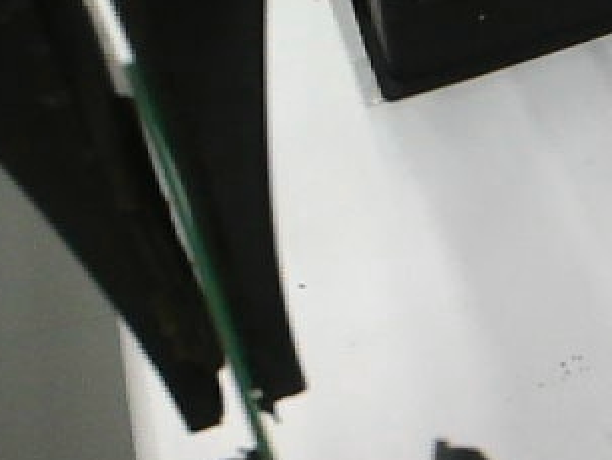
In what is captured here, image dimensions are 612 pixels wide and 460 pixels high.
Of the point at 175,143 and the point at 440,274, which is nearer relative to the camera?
the point at 175,143

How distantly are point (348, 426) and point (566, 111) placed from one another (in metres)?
0.134

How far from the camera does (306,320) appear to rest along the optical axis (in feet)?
0.998

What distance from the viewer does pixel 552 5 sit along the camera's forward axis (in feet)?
1.111

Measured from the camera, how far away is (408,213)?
0.321 metres

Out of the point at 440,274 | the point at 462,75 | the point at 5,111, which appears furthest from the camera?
the point at 462,75

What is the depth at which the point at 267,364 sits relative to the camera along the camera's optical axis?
5.12 inches

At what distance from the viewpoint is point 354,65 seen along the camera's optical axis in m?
0.367

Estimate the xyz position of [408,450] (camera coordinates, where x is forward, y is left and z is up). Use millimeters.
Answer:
(271, -28, -61)

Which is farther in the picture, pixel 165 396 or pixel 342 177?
pixel 342 177

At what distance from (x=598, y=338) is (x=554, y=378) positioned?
18 mm

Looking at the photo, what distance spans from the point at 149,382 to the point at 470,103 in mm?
145

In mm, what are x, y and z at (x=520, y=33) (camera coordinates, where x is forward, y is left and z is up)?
(344, -75, 68)

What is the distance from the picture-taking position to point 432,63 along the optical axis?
0.347 m

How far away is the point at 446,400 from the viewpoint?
278 millimetres

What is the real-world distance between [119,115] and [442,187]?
0.216 m

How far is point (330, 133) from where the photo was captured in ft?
1.145

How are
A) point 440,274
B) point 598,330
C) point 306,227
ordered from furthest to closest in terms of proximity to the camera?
1. point 306,227
2. point 440,274
3. point 598,330

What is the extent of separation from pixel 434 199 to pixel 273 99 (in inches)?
3.09

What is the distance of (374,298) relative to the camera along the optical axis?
0.996ft

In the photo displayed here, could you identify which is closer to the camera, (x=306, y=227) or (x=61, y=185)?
(x=61, y=185)

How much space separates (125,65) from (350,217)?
21.0cm

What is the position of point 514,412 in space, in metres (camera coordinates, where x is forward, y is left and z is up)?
(0.271, -0.058, -0.051)
